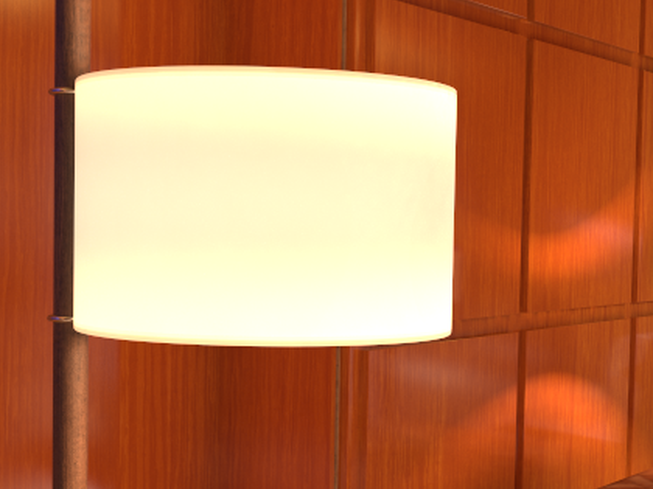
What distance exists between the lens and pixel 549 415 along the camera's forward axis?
12.8 ft

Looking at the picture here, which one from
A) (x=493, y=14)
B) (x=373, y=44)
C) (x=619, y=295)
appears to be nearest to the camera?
(x=373, y=44)

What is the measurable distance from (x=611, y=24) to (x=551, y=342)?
1.02m

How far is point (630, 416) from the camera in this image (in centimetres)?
444

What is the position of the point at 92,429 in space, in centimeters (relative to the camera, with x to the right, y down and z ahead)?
(-49, 39, 293)

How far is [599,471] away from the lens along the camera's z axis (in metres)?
4.22

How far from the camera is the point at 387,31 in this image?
10.3ft

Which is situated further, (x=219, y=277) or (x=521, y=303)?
(x=521, y=303)

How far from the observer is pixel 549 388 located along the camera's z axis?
3906 millimetres

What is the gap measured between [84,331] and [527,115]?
9.40ft

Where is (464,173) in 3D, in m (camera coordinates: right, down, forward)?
(0.35, -0.18, 3.46)

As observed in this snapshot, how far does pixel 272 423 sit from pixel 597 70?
1622 millimetres

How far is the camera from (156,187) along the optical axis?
3.20 feet

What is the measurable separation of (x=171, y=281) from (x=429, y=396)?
2427 mm

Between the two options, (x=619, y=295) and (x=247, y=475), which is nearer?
(x=247, y=475)

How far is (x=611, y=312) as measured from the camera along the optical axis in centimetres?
432

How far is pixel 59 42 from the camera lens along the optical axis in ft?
3.91

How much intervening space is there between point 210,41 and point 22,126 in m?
0.62

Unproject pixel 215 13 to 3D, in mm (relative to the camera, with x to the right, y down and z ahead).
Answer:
(-255, -533, 3229)

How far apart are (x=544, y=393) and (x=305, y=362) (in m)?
1.02

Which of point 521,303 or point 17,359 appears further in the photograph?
point 521,303

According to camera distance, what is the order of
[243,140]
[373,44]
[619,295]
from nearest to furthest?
1. [243,140]
2. [373,44]
3. [619,295]

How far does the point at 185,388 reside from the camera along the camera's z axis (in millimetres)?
3169
